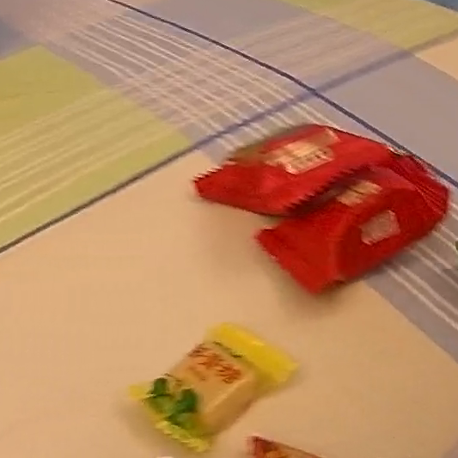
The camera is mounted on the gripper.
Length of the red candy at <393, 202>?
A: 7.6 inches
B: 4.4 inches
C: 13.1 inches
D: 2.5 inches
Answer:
D
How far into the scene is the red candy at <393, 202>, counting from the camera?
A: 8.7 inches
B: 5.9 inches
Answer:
A
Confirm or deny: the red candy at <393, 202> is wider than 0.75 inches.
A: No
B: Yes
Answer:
B
